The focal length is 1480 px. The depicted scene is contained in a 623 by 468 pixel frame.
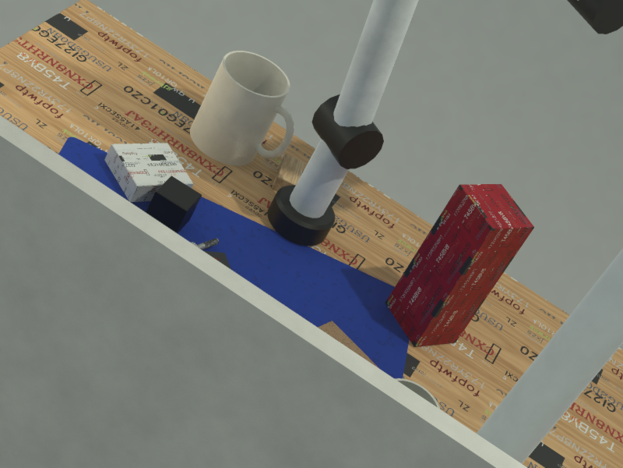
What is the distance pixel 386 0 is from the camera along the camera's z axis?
1.610m

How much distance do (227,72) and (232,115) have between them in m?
0.054

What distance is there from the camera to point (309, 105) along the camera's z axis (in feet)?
12.169

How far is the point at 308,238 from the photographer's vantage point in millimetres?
1816

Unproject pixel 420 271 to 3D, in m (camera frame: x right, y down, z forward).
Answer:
(0.129, 0.044, 1.757)

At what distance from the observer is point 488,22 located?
14.753 feet

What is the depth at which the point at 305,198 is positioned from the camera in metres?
1.801

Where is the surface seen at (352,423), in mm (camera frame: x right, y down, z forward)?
(30, 138, 1074)

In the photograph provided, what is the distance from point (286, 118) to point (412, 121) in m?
2.043

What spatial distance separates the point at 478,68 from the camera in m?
4.245

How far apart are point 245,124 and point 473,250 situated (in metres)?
0.352

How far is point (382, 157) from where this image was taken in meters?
3.674

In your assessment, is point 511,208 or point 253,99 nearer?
point 511,208

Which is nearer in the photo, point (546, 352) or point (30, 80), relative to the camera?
point (546, 352)

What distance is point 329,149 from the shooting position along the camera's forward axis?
175.6 cm

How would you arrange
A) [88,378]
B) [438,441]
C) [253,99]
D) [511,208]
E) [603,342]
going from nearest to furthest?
[438,441] → [88,378] → [603,342] → [511,208] → [253,99]

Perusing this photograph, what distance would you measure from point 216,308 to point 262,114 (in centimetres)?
79.6
